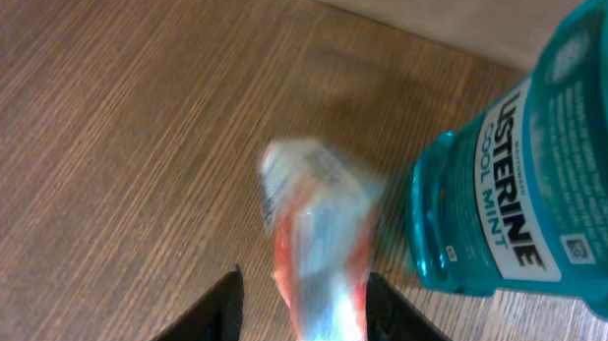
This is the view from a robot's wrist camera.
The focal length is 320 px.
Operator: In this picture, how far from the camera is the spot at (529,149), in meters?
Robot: Estimated at 0.081 m.
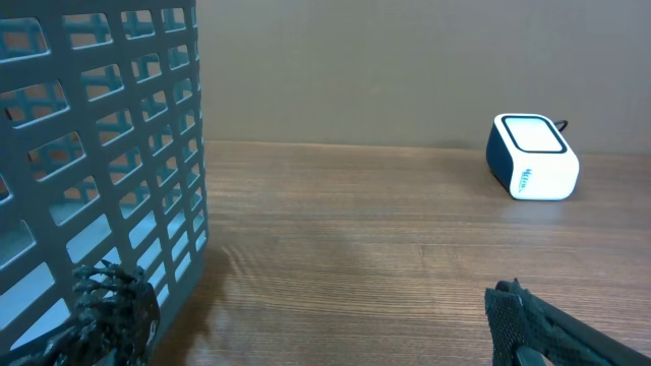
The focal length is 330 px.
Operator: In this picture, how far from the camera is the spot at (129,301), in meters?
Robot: Estimated at 0.082 m.
